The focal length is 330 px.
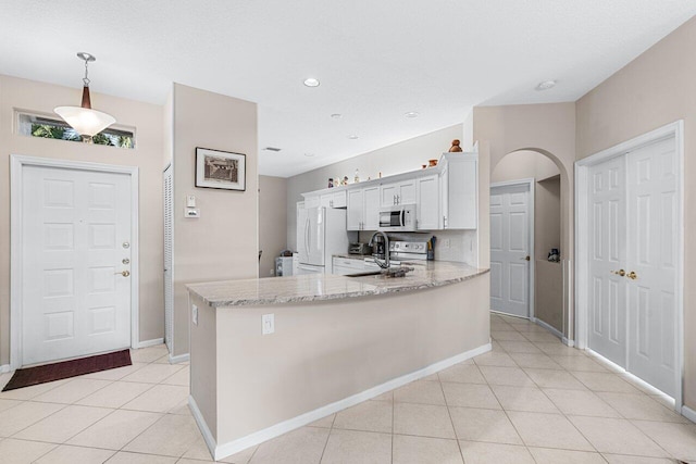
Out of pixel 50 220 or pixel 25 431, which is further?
pixel 50 220

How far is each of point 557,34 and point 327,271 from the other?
4.55 metres

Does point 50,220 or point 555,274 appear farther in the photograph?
point 555,274

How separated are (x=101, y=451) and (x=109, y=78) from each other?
3155 mm

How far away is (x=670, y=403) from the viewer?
2.50 m

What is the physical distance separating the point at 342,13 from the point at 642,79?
100 inches

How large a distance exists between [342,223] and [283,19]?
4.01 meters

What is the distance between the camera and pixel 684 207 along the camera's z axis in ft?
7.73

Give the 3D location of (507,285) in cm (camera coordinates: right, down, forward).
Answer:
(251, 84, 518)

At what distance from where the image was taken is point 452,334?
3.21 m

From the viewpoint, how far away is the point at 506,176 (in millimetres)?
5121

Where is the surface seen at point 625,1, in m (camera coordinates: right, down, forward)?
(1.79, -1.49, 2.12)

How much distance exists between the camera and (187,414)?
2334 mm

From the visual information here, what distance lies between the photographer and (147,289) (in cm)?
379

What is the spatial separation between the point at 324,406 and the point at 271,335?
2.28 feet

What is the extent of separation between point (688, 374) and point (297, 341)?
2755 mm

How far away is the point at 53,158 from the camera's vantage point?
330 centimetres

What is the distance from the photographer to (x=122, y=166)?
3.65 m

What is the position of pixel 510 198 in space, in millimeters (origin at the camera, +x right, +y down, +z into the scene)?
(2526, -524, 5113)

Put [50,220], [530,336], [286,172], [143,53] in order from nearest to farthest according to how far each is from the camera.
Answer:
[143,53] → [50,220] → [530,336] → [286,172]

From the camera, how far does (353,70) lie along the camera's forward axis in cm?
301

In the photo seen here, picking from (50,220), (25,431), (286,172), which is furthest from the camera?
(286,172)

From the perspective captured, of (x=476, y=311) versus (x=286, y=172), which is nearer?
(x=476, y=311)
